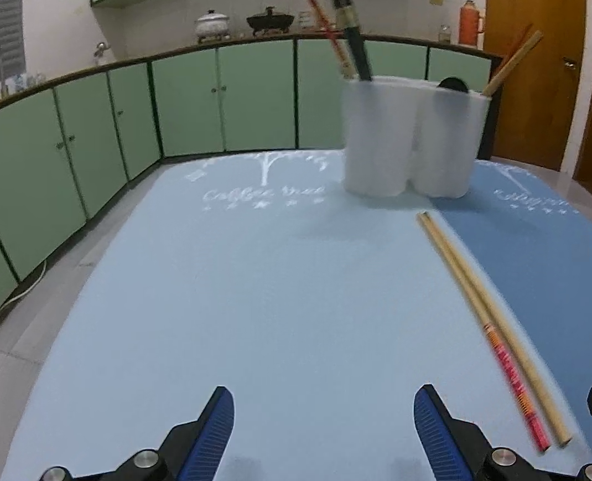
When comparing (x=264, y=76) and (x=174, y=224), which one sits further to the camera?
(x=264, y=76)

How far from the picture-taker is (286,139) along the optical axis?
2043 mm

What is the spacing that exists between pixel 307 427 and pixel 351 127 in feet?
0.897

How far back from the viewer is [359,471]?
0.119 meters

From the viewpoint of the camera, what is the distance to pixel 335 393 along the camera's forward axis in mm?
156

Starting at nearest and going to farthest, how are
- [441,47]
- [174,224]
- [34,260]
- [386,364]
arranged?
[386,364] < [174,224] < [34,260] < [441,47]

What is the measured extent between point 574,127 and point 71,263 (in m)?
3.453

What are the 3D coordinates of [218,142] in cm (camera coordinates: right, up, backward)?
(-50.5, 64.7, -211.4)

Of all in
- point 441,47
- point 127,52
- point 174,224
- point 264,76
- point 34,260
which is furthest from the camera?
point 127,52

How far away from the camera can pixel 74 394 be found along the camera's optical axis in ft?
0.508

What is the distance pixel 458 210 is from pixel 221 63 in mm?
1933

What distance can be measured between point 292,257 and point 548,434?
0.211 meters

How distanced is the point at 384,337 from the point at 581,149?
9.695 ft

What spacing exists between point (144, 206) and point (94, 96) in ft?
5.097

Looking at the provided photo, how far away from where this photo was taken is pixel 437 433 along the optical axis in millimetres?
82

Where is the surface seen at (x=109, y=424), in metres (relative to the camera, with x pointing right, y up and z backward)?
(-0.102, -0.091, -0.140)

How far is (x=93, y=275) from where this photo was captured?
0.256 metres

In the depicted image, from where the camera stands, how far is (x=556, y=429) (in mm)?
115

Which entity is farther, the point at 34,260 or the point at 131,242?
the point at 34,260

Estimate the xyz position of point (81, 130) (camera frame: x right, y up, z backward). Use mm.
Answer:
(-1036, 578, -1354)

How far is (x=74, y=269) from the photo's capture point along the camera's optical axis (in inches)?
47.59

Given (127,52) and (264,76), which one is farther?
(127,52)

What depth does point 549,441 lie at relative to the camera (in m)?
0.113
